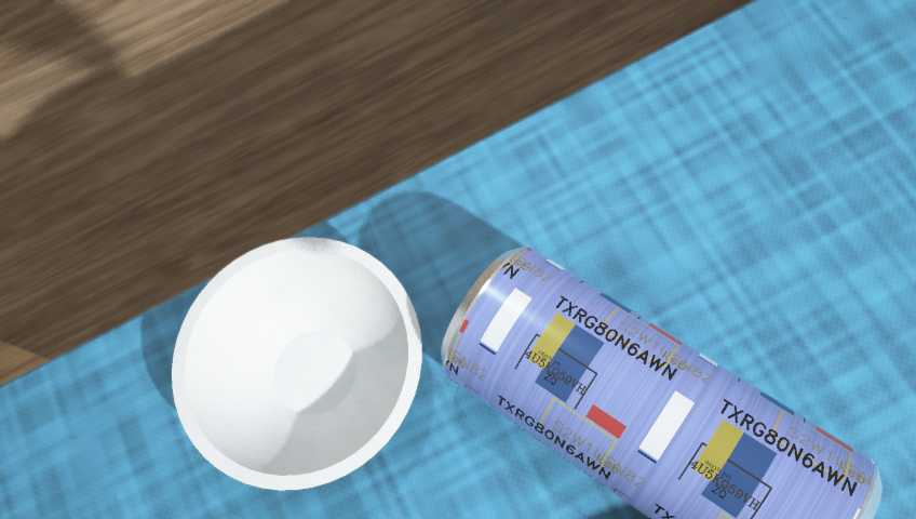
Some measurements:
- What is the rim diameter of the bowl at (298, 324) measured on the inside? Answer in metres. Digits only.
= 0.081
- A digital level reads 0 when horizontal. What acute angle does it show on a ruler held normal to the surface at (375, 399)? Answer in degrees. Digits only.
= 47
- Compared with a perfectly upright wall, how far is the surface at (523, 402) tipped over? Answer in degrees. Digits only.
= 37
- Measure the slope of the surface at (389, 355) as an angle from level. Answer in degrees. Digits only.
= 45
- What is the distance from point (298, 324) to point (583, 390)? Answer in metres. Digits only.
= 0.121
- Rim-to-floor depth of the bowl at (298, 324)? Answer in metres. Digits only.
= 0.024
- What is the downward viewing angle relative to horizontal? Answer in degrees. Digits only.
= 69
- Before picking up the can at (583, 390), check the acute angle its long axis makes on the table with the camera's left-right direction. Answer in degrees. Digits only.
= 36
